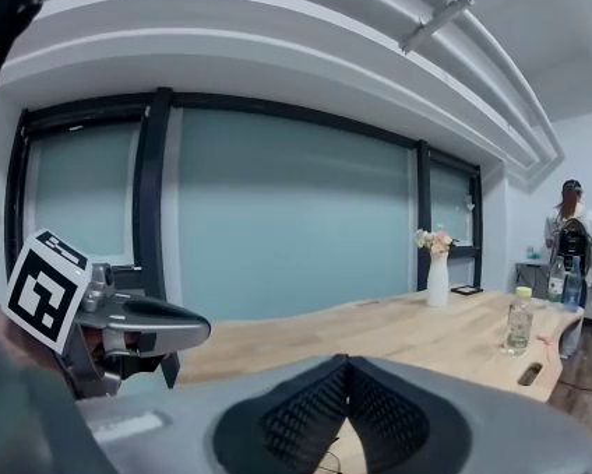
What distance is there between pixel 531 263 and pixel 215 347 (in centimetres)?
280.7

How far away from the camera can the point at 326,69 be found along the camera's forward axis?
0.861 m

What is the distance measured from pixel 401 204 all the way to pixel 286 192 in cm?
82.8

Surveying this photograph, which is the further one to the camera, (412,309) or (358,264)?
(358,264)

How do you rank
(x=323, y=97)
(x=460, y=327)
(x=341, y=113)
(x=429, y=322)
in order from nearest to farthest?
1. (x=460, y=327)
2. (x=429, y=322)
3. (x=323, y=97)
4. (x=341, y=113)

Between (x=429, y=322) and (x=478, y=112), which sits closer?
(x=429, y=322)

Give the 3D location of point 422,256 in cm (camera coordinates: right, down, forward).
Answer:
(91.0, 13.4, 134.6)

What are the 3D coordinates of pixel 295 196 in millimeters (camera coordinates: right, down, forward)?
(-7, -224, 1177)

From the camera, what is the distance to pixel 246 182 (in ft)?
3.635

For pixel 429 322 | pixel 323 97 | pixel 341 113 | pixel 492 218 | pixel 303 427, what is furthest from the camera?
pixel 492 218

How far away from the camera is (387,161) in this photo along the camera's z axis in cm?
135.2

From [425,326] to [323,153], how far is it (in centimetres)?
106.3

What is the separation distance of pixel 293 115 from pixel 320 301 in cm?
107.4

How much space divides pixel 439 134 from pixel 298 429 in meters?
1.719

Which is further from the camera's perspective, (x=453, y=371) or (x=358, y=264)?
(x=358, y=264)

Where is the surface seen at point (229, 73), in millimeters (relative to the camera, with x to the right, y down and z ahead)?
(-323, -720, 836)

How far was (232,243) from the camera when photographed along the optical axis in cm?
109.1

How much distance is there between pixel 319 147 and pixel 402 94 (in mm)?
584

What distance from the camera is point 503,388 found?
22.4cm

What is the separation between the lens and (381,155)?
133.7 cm

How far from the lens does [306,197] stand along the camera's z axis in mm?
1193

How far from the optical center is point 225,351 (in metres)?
0.542

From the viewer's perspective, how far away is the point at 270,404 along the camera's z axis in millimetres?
55
